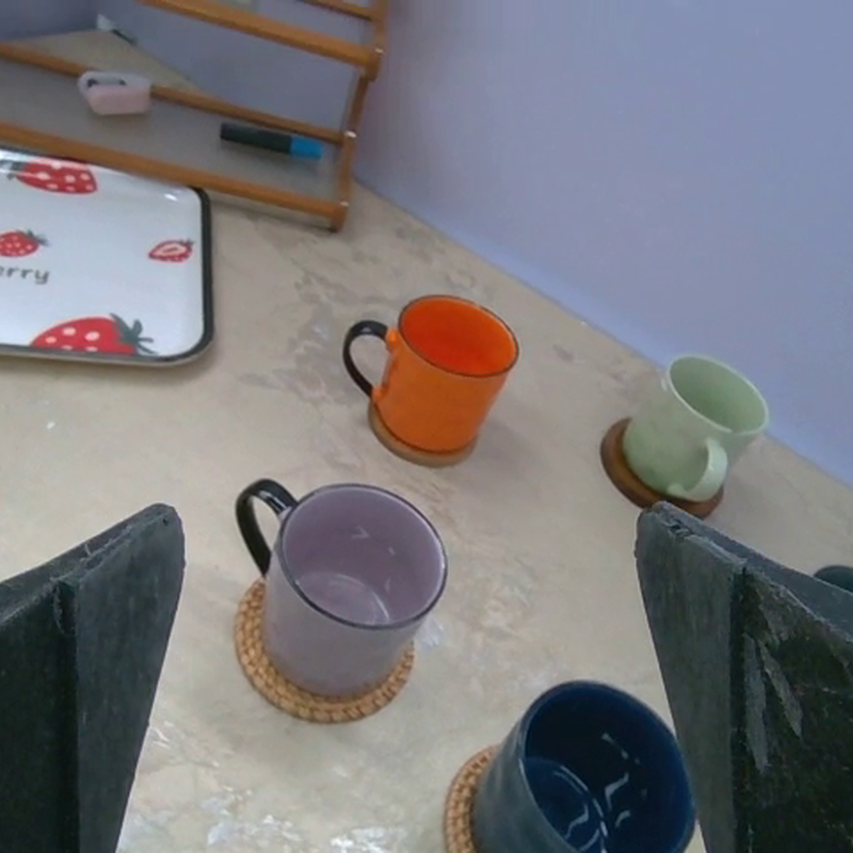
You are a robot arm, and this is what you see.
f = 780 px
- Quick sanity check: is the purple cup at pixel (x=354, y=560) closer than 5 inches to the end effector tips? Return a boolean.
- False
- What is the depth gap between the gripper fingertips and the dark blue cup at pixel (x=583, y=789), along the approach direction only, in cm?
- 3.1 centimeters
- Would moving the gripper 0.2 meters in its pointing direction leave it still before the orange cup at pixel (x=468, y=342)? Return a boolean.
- True
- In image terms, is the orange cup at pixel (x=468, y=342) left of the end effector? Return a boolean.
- False
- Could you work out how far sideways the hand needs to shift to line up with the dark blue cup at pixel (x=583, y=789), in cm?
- 9.2 centimeters to the right
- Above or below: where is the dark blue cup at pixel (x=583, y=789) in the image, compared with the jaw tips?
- Below
